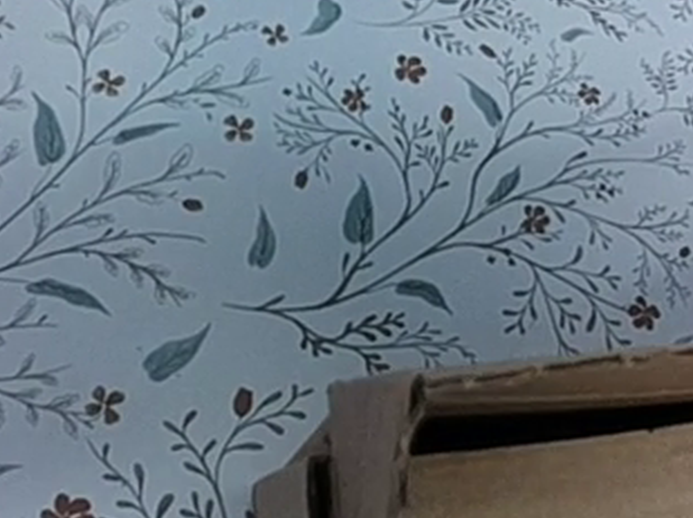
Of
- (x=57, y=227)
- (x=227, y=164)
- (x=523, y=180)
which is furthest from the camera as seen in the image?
(x=523, y=180)

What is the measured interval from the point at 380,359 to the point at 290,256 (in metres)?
0.057

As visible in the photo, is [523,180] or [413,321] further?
[523,180]

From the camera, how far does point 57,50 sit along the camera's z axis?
0.321 meters

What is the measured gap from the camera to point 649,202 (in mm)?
384

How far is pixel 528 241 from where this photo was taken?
356 millimetres

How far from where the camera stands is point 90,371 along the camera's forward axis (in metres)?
0.286

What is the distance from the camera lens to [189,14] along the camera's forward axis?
34.5cm

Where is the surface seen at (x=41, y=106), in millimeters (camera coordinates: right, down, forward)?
(-134, -65, 312)

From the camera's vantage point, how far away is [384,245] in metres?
0.335

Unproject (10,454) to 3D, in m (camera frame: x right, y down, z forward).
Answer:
(-0.128, 0.076, 0.268)

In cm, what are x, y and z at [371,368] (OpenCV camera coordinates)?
(1.0, 4.6, 31.6)

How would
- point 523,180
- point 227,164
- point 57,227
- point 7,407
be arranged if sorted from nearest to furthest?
point 7,407, point 57,227, point 227,164, point 523,180

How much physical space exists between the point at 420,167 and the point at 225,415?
145 mm

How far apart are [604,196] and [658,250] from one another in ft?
0.134

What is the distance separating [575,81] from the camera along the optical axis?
39.5 centimetres

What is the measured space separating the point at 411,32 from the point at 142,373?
0.698ft

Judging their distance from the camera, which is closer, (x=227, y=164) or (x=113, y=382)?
(x=113, y=382)

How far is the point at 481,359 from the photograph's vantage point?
339 millimetres

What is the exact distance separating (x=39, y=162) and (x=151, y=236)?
59 millimetres

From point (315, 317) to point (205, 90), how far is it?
0.113 metres

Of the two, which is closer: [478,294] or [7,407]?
[7,407]

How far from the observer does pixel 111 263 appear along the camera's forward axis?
11.83 inches
